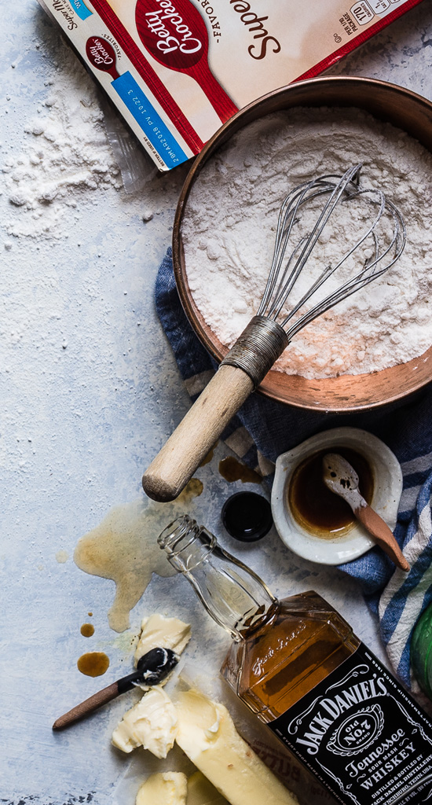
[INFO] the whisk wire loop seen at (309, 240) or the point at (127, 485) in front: the whisk wire loop seen at (309, 240)
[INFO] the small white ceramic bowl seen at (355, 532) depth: 54 cm
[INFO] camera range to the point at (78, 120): 53 cm
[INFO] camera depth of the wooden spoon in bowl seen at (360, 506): 53 cm
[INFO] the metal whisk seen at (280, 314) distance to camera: 50 cm
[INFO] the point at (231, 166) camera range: 50 cm
